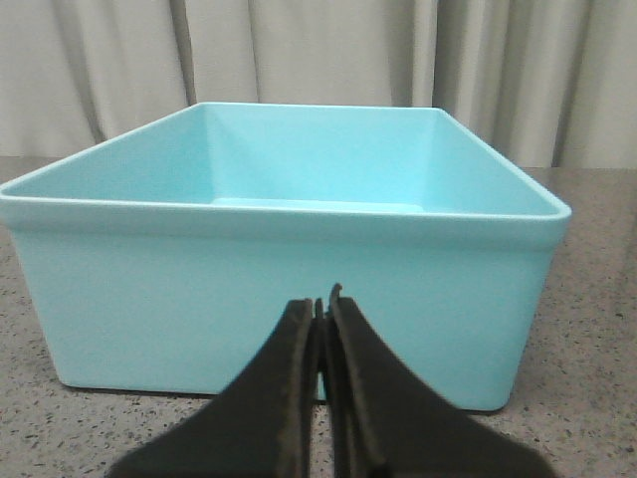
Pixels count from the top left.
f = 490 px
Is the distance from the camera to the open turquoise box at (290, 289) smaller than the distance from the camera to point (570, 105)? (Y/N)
Y
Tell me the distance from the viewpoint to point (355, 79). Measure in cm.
Around 65.2 cm
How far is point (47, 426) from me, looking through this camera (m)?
Around 0.219 m
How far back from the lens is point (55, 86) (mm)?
Around 657 mm
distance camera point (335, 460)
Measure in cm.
Around 9.9 cm
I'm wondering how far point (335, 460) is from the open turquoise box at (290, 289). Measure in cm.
Around 11.0 cm
